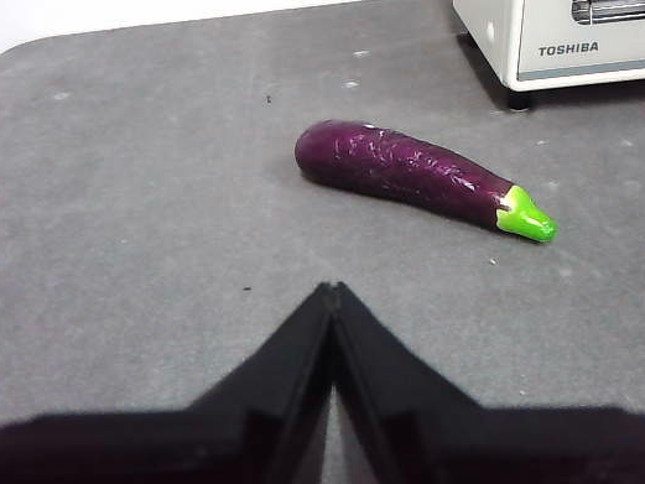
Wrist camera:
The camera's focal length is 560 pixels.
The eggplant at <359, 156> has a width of 37 mm.
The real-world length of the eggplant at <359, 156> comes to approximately 155 mm.
